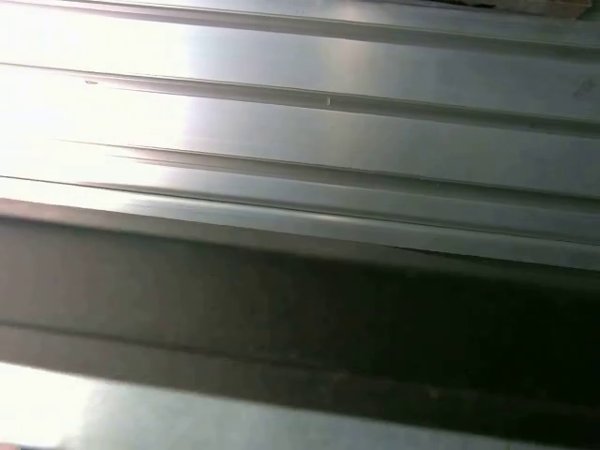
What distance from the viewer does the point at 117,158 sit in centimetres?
21.5

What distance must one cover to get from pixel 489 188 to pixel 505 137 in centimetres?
2.9

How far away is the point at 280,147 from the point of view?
20.8 centimetres

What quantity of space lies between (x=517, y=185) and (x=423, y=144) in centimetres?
5.7

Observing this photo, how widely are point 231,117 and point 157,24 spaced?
0.218ft

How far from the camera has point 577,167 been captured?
19.9 cm

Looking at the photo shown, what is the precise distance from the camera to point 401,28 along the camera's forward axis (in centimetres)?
20.2

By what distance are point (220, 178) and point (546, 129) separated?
0.182 m

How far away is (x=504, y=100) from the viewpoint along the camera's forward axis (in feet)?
0.654

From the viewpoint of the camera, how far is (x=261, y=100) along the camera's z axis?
20.7cm

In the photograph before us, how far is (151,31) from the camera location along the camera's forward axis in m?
0.206

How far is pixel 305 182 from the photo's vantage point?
21.4cm

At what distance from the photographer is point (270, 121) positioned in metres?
0.207

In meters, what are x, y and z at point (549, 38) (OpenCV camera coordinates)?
(0.135, -0.103, 0.198)

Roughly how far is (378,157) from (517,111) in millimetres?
79

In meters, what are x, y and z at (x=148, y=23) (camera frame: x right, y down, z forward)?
(-0.085, -0.115, 0.205)

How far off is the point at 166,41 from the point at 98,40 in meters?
0.039

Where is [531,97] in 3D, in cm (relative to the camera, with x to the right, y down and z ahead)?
(12.5, -7.2, 19.9)
